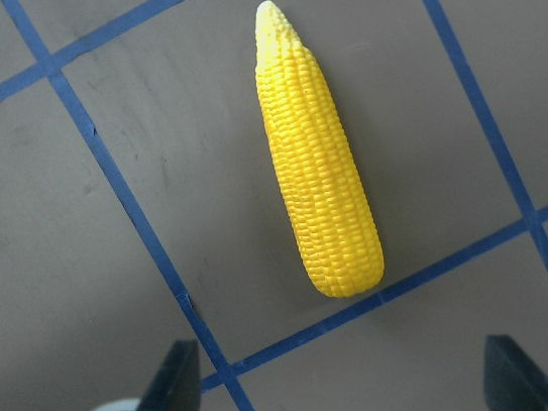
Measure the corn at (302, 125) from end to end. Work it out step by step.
Real size ≈ 18.1 cm
Opposite edges: (264, 2), (354, 293)
Size in pixels = √((354 − 264)² + (293 − 2)²) = 305 px
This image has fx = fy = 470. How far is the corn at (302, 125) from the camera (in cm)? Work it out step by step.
Depth = focal length × real size / size in pixels = 470 × 18.1 / 305 = 27.9 cm
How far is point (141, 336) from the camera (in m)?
0.33
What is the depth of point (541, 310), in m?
0.33
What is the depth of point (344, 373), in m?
0.33
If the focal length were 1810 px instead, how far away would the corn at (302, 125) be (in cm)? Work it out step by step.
Depth = focal length × real size / size in pixels = 1810 × 18.1 / 305 = 107.4 cm
